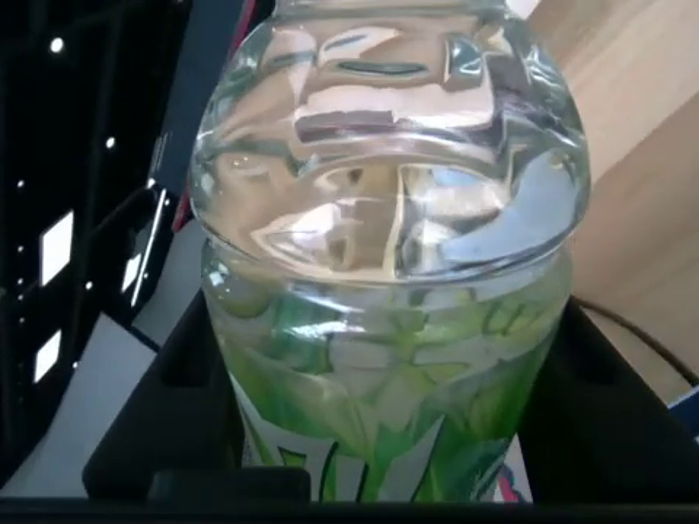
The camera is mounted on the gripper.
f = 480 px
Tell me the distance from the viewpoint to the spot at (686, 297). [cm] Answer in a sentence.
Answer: The z-distance from the camera to the spot at (686, 297) is 30 cm.
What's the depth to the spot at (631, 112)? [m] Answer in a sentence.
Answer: From where the picture was taken, the spot at (631, 112) is about 0.40 m away.
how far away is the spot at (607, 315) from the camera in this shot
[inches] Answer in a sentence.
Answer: The spot at (607, 315) sits 14 in from the camera.
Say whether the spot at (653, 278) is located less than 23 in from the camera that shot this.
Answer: yes
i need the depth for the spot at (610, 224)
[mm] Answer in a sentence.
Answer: Along the camera's viewing axis, the spot at (610, 224) is 401 mm out.
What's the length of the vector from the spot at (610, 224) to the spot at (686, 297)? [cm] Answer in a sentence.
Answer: The distance separating the spot at (610, 224) and the spot at (686, 297) is roughly 12 cm.
